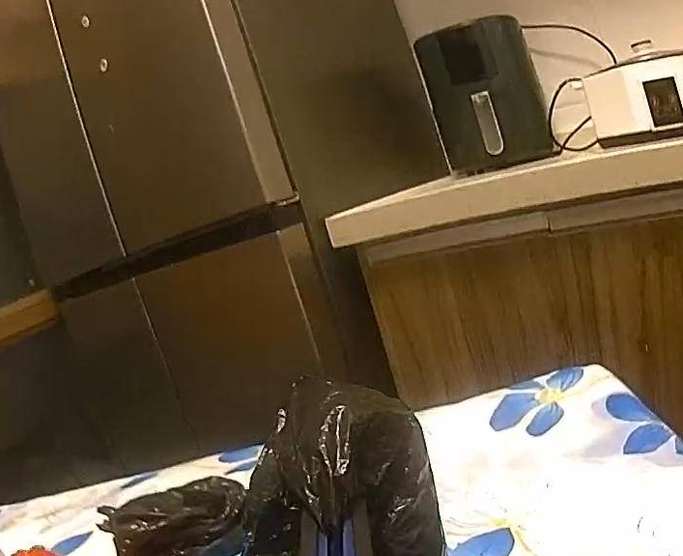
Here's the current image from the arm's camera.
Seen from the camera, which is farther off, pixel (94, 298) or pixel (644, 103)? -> It's pixel (94, 298).
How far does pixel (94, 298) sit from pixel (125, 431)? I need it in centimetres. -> I'd say 32.2 centimetres.
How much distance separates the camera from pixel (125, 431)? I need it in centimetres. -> 126.2 centimetres, roughly.
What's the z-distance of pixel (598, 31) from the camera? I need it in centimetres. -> Maybe 114.2 centimetres.
